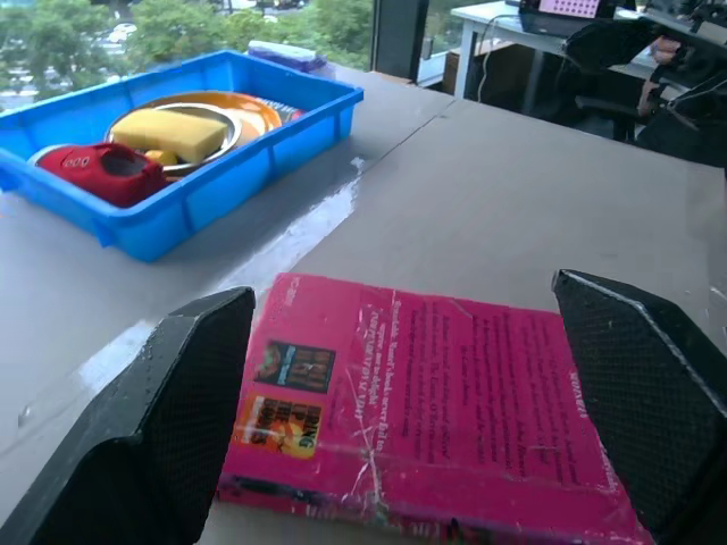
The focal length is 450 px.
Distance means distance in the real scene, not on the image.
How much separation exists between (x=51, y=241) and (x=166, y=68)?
277mm

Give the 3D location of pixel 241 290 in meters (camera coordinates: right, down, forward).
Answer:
(-0.026, 0.003, 0.095)

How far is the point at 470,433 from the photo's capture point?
0.232 metres

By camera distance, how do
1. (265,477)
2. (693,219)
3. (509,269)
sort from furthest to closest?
(693,219)
(509,269)
(265,477)

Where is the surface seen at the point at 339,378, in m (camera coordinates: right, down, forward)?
(-0.014, 0.059, 0.252)

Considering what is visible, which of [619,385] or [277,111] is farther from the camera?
[277,111]

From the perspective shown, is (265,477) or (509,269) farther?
(509,269)

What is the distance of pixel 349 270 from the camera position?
0.368 meters

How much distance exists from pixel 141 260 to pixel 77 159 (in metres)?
0.117

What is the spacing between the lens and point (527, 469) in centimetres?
21.8

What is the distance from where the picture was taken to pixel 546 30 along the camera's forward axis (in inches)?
42.44

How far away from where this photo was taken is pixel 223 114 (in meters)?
0.479

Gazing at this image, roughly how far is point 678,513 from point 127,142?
49.6 centimetres

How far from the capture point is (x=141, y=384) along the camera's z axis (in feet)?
0.208

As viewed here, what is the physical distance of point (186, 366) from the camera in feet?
0.224

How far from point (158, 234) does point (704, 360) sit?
0.355 meters

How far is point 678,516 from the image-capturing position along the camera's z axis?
0.208 ft

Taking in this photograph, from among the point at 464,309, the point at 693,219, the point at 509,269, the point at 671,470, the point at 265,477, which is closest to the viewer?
the point at 671,470

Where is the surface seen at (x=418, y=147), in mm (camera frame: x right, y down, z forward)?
(68, -157, 554)

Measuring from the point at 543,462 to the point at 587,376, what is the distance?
0.158 meters

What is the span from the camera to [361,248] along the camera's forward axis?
0.393m

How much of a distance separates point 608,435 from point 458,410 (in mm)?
168

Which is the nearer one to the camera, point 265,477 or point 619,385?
point 619,385
